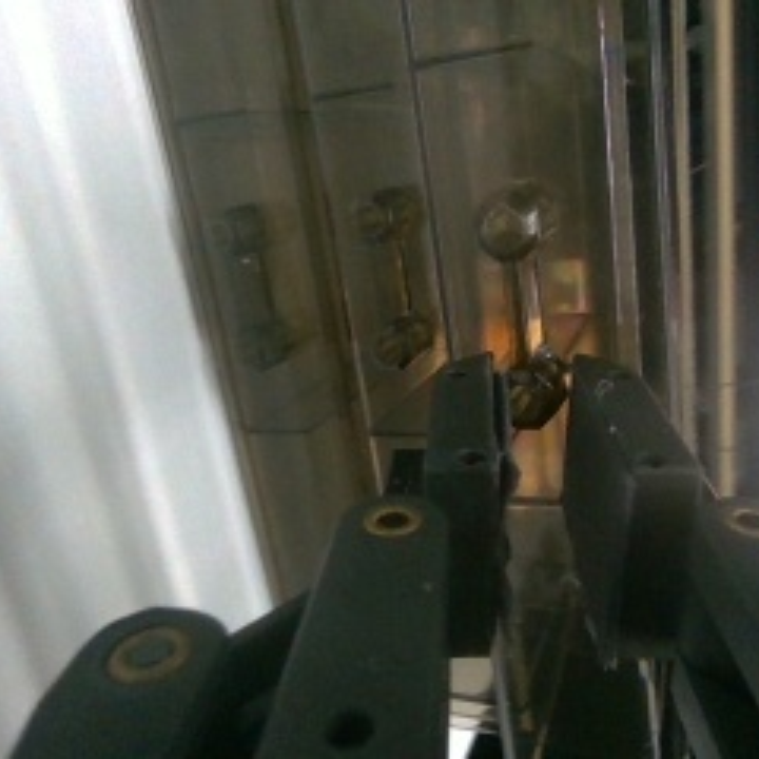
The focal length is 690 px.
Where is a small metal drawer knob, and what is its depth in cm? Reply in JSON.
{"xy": [532, 384], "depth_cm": 11.4}
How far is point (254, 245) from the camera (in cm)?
15.0
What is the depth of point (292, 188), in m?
0.143
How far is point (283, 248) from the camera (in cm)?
14.8
